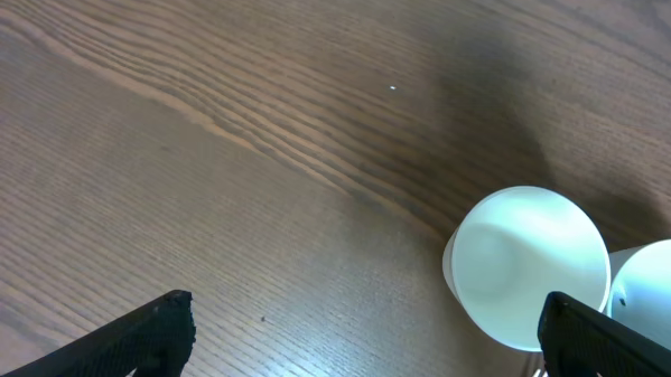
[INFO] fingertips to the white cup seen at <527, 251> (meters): 0.19
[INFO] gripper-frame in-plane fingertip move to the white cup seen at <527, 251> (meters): right: 0.11, down: 0.08
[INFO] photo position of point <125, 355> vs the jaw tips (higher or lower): lower
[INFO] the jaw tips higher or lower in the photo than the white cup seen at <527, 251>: lower
